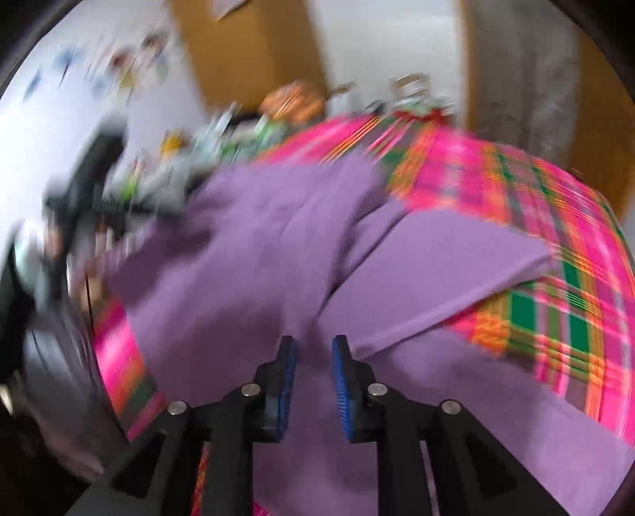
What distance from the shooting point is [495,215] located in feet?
0.677

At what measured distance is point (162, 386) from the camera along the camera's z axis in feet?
0.510

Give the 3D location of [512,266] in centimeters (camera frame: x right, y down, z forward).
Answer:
(16.2, -1.1, 15.1)

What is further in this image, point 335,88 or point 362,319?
point 335,88

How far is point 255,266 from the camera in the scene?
0.207 meters

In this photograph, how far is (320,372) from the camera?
14.5cm

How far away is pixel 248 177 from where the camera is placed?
1.076 ft

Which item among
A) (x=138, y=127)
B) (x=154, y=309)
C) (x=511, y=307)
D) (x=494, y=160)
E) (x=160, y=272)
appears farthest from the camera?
(x=138, y=127)

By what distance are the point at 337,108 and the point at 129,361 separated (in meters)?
1.752

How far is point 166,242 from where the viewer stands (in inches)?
10.56

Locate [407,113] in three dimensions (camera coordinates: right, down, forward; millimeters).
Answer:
(514, -921, 1056)

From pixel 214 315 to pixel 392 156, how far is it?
32.1 centimetres

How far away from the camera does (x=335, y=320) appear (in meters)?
0.163

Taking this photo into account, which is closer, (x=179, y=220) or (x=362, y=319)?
(x=362, y=319)

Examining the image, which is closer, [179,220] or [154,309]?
[154,309]

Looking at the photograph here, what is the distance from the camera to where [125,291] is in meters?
0.238

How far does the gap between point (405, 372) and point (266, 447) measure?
0.097m

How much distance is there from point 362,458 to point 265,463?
0.189ft

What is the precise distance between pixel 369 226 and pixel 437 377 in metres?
0.138

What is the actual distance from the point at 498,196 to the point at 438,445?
0.297 meters

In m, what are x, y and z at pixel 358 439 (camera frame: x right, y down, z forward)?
(0.014, 0.051, 0.065)

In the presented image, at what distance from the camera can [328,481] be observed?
0.334ft

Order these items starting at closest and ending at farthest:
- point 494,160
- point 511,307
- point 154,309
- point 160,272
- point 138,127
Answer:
point 511,307, point 154,309, point 160,272, point 494,160, point 138,127
